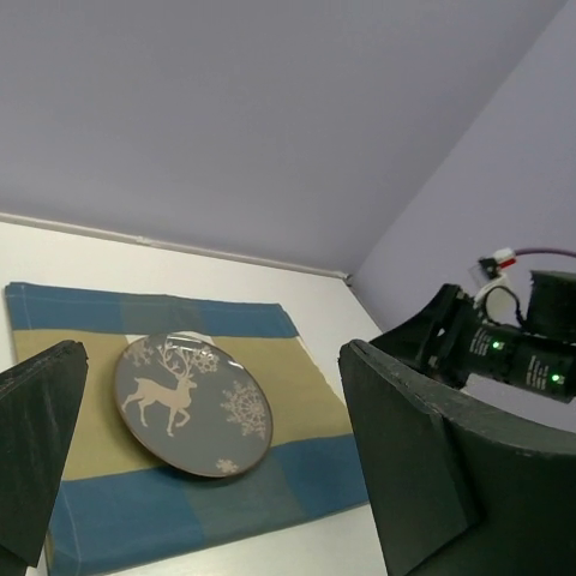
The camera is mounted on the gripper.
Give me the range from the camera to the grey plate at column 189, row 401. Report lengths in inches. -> 22.9 inches.
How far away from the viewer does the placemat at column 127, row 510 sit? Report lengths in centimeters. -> 44.6 centimeters.
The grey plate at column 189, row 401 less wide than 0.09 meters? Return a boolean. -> False
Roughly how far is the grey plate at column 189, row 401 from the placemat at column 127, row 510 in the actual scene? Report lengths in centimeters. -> 16.2 centimeters.
